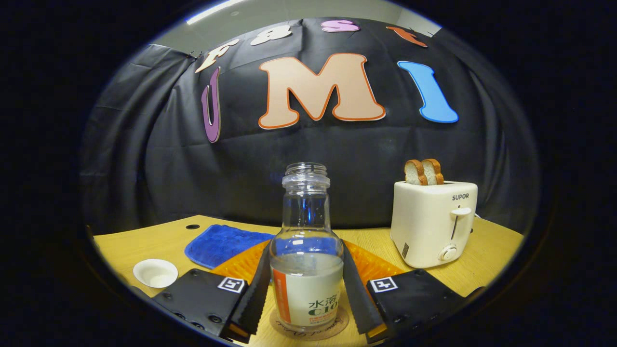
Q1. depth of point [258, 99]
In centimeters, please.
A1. About 36.6 cm.

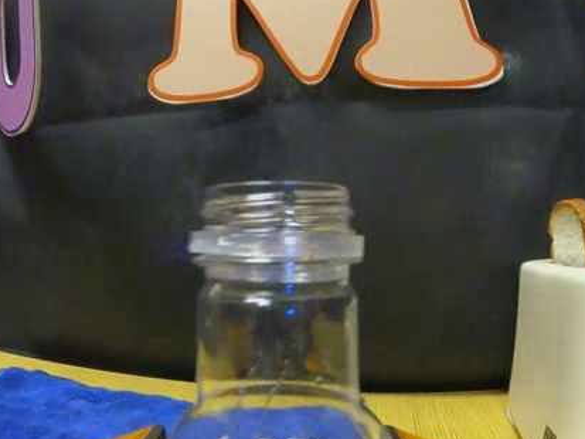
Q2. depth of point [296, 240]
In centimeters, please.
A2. About 10.6 cm.

